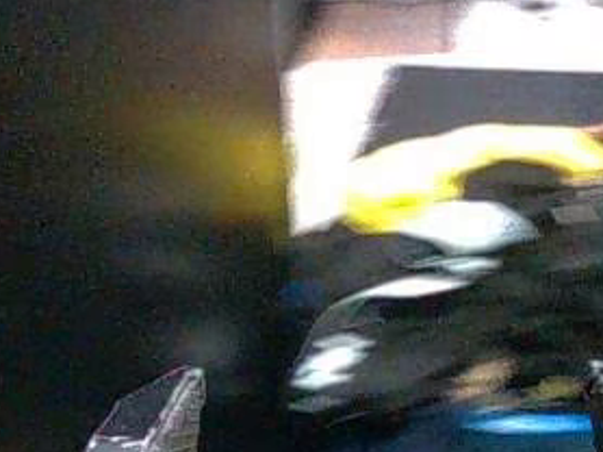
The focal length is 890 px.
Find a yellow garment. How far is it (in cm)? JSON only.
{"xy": [400, 179], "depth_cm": 63.7}
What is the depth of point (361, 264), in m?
0.519
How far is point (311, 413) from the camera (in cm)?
47.9
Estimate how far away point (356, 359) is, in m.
0.471
